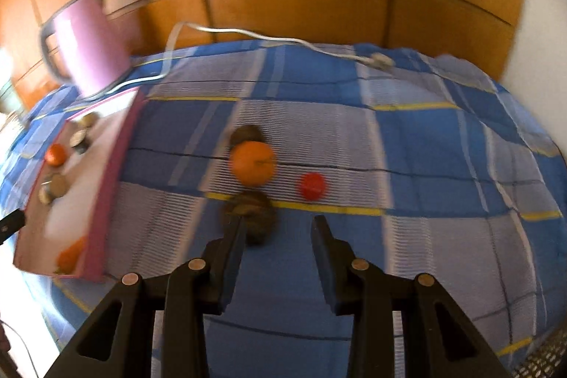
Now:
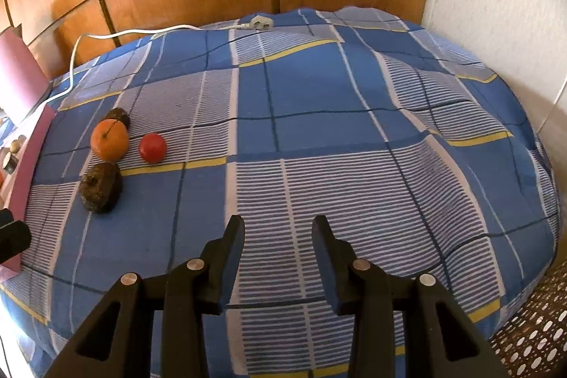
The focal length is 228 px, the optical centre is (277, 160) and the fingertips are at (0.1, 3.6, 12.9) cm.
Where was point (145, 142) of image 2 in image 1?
[310, 181]
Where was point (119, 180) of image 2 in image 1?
[272, 213]
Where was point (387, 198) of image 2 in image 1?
[482, 258]
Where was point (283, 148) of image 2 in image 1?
[424, 208]
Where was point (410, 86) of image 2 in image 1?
[504, 162]
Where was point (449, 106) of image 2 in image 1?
[527, 185]
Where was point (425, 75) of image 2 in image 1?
[514, 152]
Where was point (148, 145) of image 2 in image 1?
[311, 183]
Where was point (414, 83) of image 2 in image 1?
[507, 160]
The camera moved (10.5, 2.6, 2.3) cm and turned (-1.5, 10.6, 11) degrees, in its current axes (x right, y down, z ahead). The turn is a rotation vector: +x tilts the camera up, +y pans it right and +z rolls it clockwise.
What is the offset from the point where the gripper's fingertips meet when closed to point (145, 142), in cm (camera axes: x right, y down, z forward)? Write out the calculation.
Match in image 1: (310, 181)
Lens distortion: too large to triangulate
Estimated depth ≈ 16.6 cm
Right of the camera ≈ -11.0 cm
Down from the camera ≈ -1.5 cm
Offset = (right, down, depth) - fingertips = (-11.0, -1.5, 16.6) - (0.1, 3.6, 12.9) = (-11.1, -5.1, 3.7) cm
Between the fingers? no
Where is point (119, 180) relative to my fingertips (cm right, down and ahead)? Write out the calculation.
Match in image 1: (272, 213)
Lens distortion: too large to triangulate
Estimated depth ≈ 15.3 cm
Right of the camera ≈ -13.0 cm
Down from the camera ≈ 1.6 cm
Offset = (right, down, depth) - fingertips = (-13.0, 1.6, 15.3) - (0.1, 3.6, 12.9) = (-13.1, -2.0, 2.4) cm
Between the fingers? no
